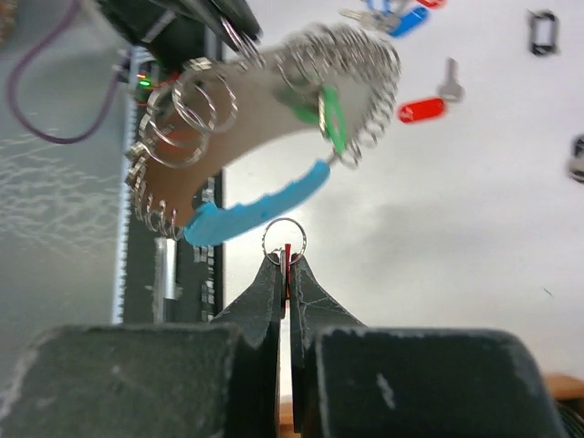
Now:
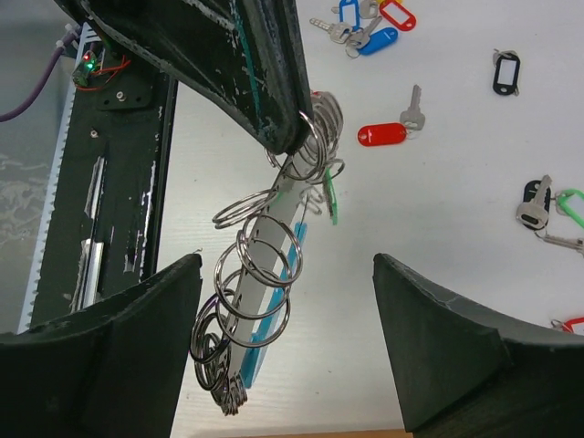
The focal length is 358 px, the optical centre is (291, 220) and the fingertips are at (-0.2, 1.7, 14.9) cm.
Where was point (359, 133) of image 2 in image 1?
[400, 111]
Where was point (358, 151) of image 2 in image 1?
[400, 129]
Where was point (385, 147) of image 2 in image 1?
[425, 122]
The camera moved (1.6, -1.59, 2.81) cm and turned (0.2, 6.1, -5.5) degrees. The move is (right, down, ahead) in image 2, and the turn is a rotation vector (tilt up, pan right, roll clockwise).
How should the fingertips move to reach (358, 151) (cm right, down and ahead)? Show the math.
Match in image 1: (400, 129)
Lens distortion: small
Without the rotation = (400, 129) rotated by (-0.2, -6.1, 5.5) degrees = (367, 142)
Shift in x = 367 - 358 = 9 px, too small to triangulate
Estimated depth ~ 36.2 cm
Right of the camera = (x - centre x) * depth / focal length = (358 - 291) * 36.2 / 358 = 6.8 cm
Down from the camera = (y - centre y) * depth / focal length = (151 - 220) * 36.2 / 358 = -7.0 cm
From the fingertips = (right, down, depth) - fingertips = (6.8, -7.0, 36.2) - (-0.2, 1.7, 14.9) = (7.0, -8.7, 21.3) cm
Between the fingers? no
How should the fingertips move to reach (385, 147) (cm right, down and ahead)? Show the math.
Match in image 1: (425, 122)
Lens distortion: small
Without the rotation = (425, 122) rotated by (-0.2, -6.1, 5.5) degrees = (391, 138)
Shift in y = 138 - 147 = -9 px, too small to triangulate
Estimated depth ~ 35.9 cm
Right of the camera = (x - centre x) * depth / focal length = (385 - 291) * 35.9 / 358 = 9.4 cm
Down from the camera = (y - centre y) * depth / focal length = (147 - 220) * 35.9 / 358 = -7.3 cm
From the fingertips = (right, down, depth) - fingertips = (9.4, -7.3, 35.9) - (-0.2, 1.7, 14.9) = (9.6, -9.0, 21.0) cm
Between the fingers? no
